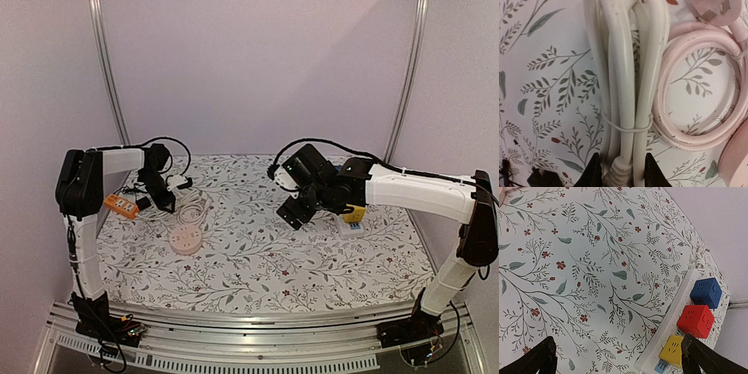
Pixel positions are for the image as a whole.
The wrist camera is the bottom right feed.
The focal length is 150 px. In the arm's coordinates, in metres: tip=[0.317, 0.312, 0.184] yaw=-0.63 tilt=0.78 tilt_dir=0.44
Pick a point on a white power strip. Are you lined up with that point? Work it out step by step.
White power strip: at (674, 328)
Spot straight below the gripper: (576, 320)
Error right in the image ~ 0.211 m
Error up in the image ~ -0.035 m
Image right, in the arm's axes = (cos(yaw), sin(yaw)) = (cos(-0.63), sin(-0.63)) = (0.808, -0.589)
Image up, in the arm's axes = (-sin(yaw), cos(yaw)) = (0.589, 0.808)
Move = error right * image right + error up * image up = 0.211 * (0.808, -0.589) + (-0.035) * (0.589, 0.808) = (0.150, -0.153) m
Goal = tip + move = (0.317, 0.312) + (0.150, -0.153) = (0.467, 0.159) m
Distance to move = sqrt(0.150**2 + (-0.153)**2) = 0.214 m
Lined up (within 0.02 m)? 0.214 >= 0.02, so no
